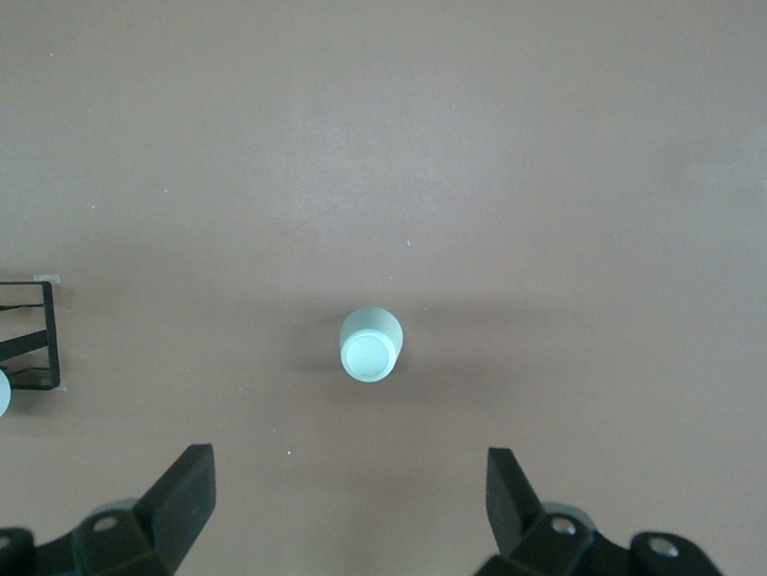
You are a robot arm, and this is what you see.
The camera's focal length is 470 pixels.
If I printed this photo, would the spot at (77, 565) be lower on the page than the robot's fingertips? Yes.
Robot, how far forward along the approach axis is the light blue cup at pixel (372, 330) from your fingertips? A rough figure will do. I'd say 30 cm.
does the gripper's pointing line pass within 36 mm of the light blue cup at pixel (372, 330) Yes.
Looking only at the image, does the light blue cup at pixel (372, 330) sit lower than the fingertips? No.
